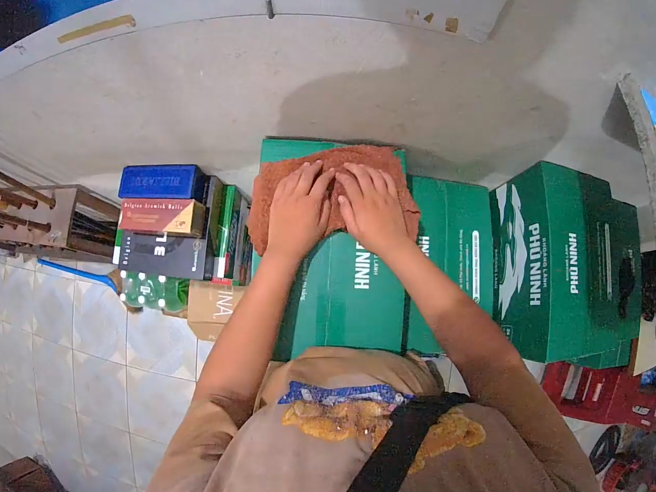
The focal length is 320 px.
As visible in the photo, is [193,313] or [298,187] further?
[193,313]

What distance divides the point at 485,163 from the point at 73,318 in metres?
1.966

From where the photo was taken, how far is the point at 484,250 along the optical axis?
64.3 centimetres

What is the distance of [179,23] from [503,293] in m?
0.723

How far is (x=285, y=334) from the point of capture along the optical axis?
48.9cm

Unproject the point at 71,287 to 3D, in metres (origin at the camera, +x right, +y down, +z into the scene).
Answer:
(-1.422, 0.237, 1.328)

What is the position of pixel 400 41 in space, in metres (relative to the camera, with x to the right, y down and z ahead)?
(0.078, -0.209, 0.272)

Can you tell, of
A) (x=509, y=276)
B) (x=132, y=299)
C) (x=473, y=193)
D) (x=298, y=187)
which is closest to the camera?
(x=298, y=187)

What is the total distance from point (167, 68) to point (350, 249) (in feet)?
1.258

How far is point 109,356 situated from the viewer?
1263 millimetres

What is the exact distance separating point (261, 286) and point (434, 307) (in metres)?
0.237

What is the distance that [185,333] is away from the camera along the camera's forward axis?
1.400 m

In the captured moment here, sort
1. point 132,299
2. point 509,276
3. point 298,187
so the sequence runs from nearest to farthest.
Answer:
point 298,187 → point 509,276 → point 132,299

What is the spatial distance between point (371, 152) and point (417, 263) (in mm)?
204

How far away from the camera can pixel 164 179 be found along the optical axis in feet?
2.138

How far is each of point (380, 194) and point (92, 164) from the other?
0.733m

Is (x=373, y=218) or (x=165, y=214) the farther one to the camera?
(x=165, y=214)

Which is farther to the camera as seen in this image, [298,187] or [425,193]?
[425,193]

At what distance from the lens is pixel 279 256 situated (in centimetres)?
45.2

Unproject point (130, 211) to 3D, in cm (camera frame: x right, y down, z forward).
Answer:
(-44.9, -8.0, 62.0)

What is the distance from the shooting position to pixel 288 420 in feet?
0.805

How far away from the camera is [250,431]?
26.0cm

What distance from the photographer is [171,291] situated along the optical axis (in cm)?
107.4
